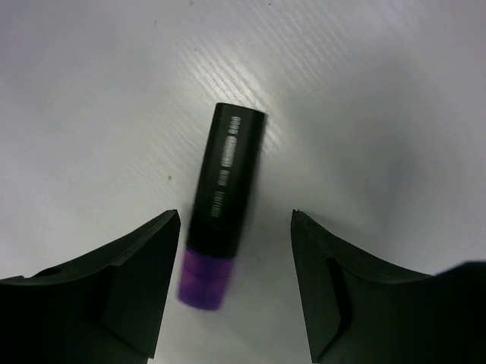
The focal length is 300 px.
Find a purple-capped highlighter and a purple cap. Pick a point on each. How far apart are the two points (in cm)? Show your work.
Purple-capped highlighter: at (237, 127), depth ≈ 13.6 cm
Purple cap: at (205, 274), depth ≈ 14.9 cm
Difference across the image ≈ 7.4 cm
Depth difference = 14.9 − 13.6 = 1.3 cm
Distance = √(difference across the image² + depth difference²) = √(7.4² + 1.3²) = 7.5 cm
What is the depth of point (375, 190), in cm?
14.2
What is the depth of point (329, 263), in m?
0.08
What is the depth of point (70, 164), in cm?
16.7
